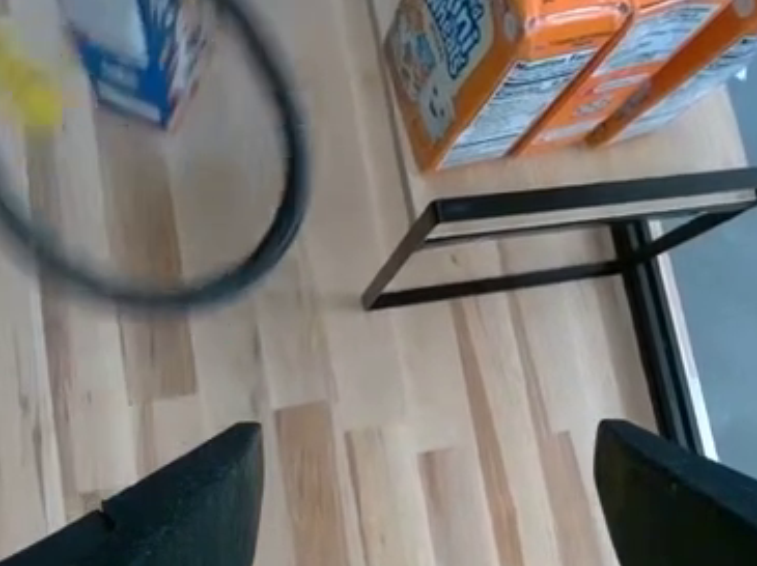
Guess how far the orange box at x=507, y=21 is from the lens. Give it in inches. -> about 8.9 in
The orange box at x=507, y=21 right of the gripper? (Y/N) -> Y
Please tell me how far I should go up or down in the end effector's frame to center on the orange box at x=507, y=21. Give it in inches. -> up: 2.9 in
